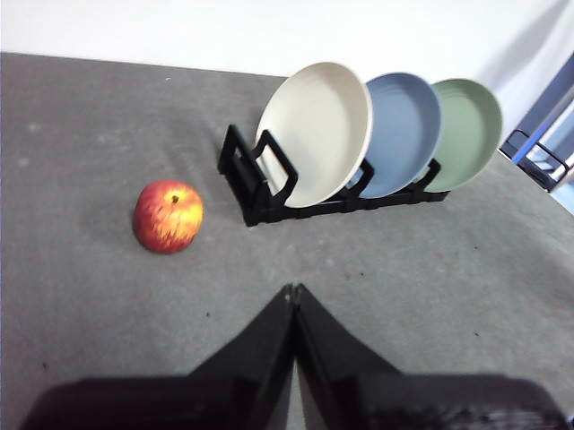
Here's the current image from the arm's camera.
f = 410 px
> If the gripper visits the apple and then comes home, is the homeward part of the trip rightward as seen from the wrist camera?
yes
> On which side of the apple, left or right as the camera sees it, should a brace go so it doesn't tip when the gripper pulls it sideways?
right
